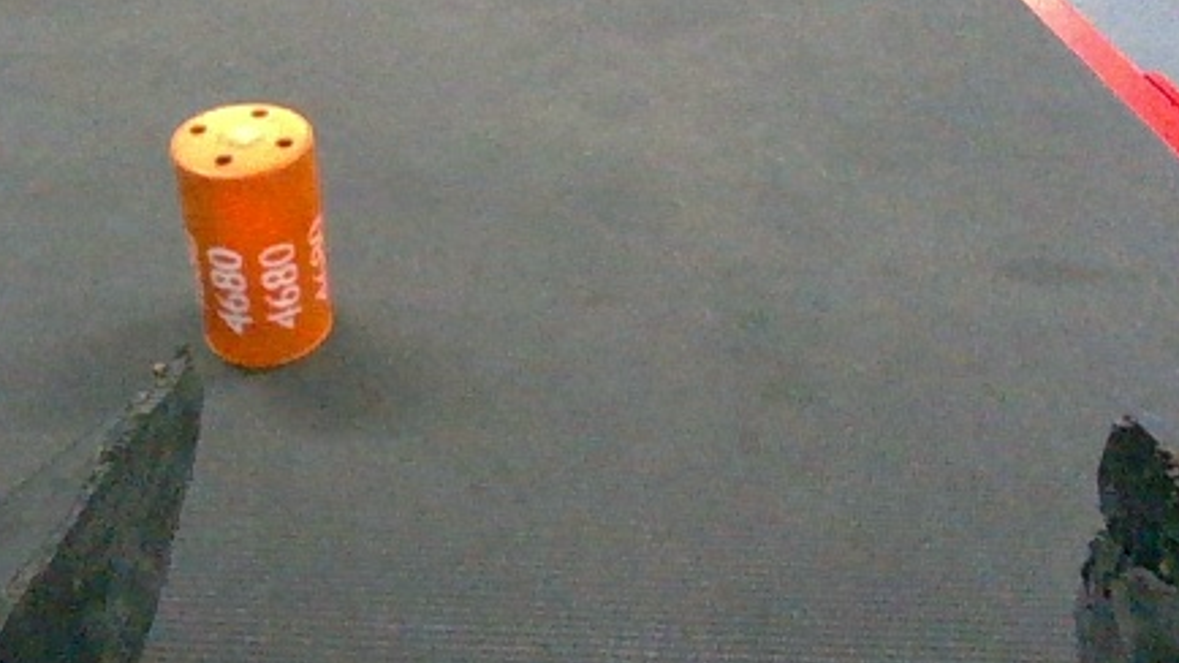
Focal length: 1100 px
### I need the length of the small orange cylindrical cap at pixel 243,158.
88 mm

